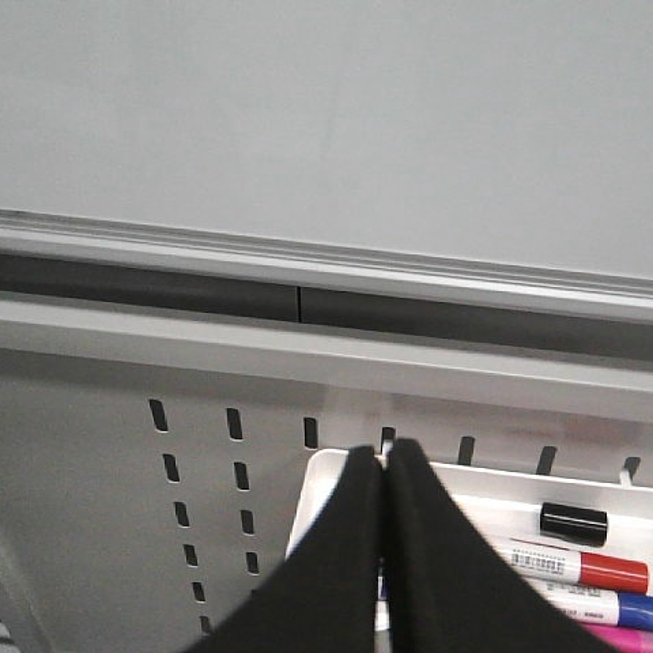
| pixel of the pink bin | pink bin not found |
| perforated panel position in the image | [110, 461] |
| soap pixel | not found |
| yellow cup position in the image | no yellow cup visible |
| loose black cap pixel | [574, 520] |
